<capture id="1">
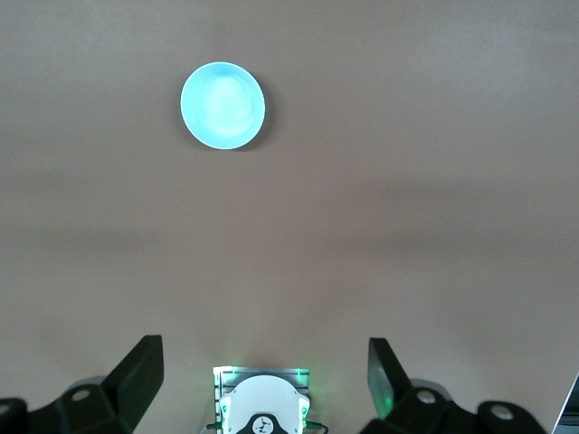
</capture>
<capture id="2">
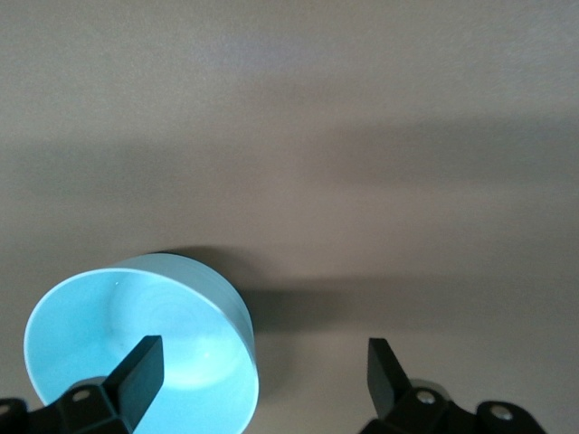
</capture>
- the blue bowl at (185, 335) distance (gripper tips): 7.3 centimeters
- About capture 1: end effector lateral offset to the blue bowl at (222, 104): Left 9.1 centimeters
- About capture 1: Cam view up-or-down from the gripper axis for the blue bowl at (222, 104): Up
